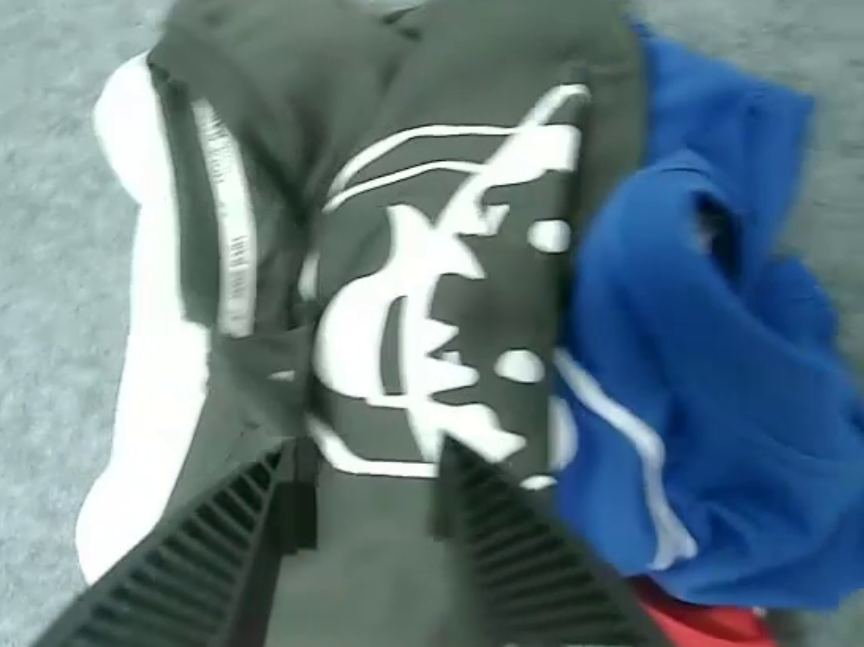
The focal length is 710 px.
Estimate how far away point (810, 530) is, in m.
0.169
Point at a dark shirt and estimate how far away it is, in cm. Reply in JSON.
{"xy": [485, 239], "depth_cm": 20.9}
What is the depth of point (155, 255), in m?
0.242
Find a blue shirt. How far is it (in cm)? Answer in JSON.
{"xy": [708, 383], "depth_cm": 17.9}
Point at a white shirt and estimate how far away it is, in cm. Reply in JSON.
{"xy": [152, 383], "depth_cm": 24.5}
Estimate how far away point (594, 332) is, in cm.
20.3
